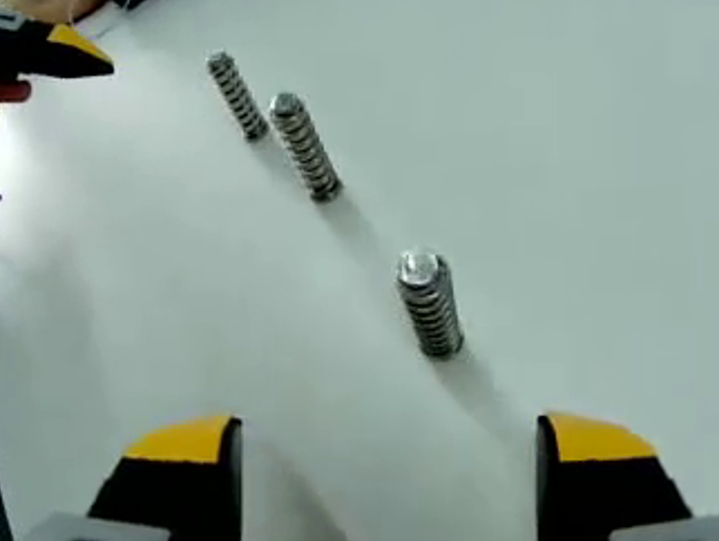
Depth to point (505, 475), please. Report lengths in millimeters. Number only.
142
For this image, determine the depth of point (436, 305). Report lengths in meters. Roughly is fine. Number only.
0.13
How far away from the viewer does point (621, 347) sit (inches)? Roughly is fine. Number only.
6
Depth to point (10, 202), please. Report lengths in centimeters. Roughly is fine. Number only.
31
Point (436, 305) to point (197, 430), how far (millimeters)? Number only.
72
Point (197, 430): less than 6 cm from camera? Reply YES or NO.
NO
